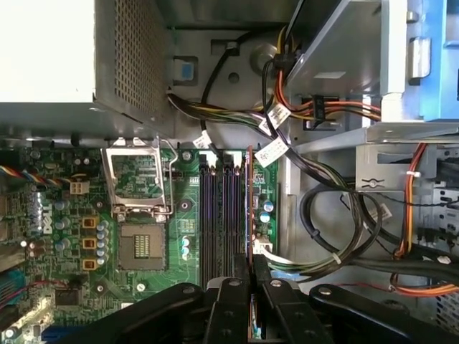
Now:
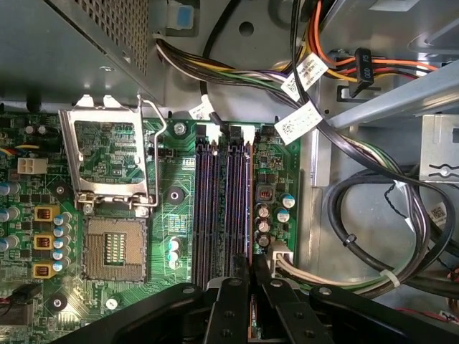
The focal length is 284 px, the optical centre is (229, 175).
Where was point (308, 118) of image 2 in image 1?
[278, 148]
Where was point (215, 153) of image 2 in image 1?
[213, 174]
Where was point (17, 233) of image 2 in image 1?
[68, 238]
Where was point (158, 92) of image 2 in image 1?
[170, 128]
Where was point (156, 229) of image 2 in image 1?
[172, 231]
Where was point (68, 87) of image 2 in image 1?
[106, 132]
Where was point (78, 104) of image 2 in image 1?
[114, 144]
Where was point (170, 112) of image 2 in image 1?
[178, 142]
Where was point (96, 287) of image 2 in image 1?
[128, 275]
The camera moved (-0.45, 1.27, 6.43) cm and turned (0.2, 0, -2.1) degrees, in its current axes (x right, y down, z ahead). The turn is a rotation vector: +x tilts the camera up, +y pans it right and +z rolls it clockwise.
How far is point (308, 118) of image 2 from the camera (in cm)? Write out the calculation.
Same point in image 1: (278, 148)
Lens distortion: small
With the camera's turn undone = (278, 148) rotated by (-0.2, 0, 2.1) degrees = (279, 151)
Disparity in y = 151 − 118 = 33 px
Pixels from centre = 151 − 175 = -24 px
Depth = (focal length × move down − pixels from centre × move ahead) ÷ disparity = (284 × 1.27 − (-24) × 6.43) ÷ 33 = (360.68 − (-154.32)) ÷ 33 = 515 ÷ 33 = 15.6 cm
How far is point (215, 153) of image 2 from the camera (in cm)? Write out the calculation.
Same point in image 1: (213, 174)
Lens distortion: small
With the camera's turn undone = (213, 174) rotated by (-0.2, 0, 2.1) degrees = (213, 174)
Disparity in y = 174 − 153 = 21 px
Pixels from centre = 174 − 175 = -1 px
Depth = (focal length × move down − pixels from centre × move ahead) ÷ disparity = (284 × 1.27 − (-1) × 6.43) ÷ 21 = (360.68 − (-6.43)) ÷ 21 = 367.11 ÷ 21 = 17.5 cm
